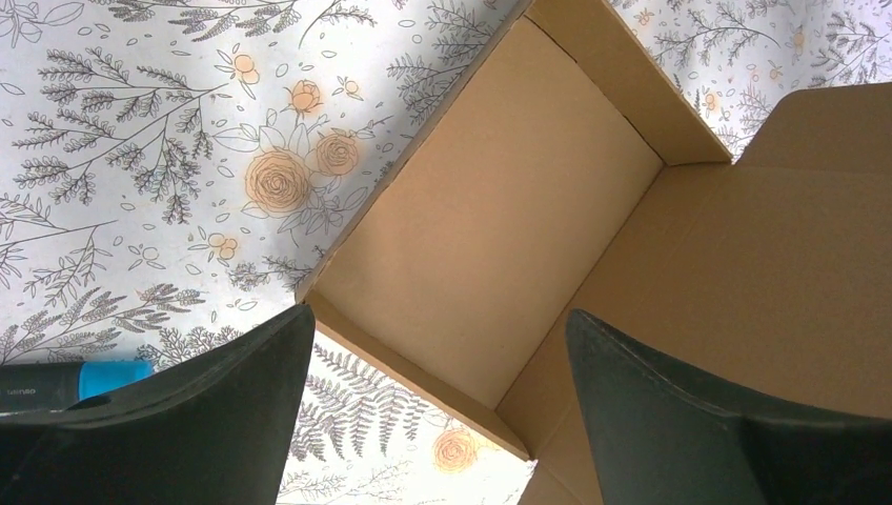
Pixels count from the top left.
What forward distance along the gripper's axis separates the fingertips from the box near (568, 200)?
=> 7.1 inches
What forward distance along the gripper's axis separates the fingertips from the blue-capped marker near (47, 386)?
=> 0.8 inches
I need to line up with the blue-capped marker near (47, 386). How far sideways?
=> 8.5 inches to the left
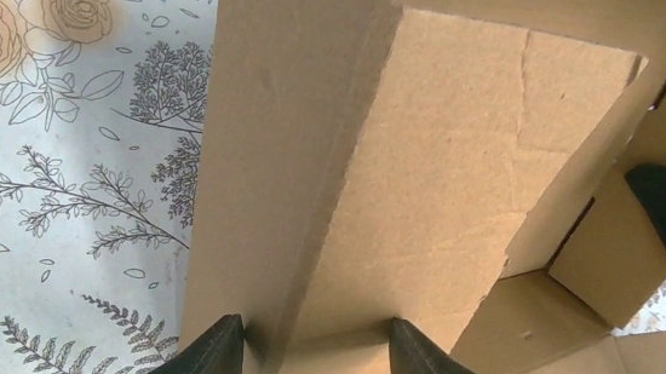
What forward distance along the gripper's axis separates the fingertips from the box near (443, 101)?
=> 0.2 inches
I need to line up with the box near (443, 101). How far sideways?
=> 1.0 inches to the right
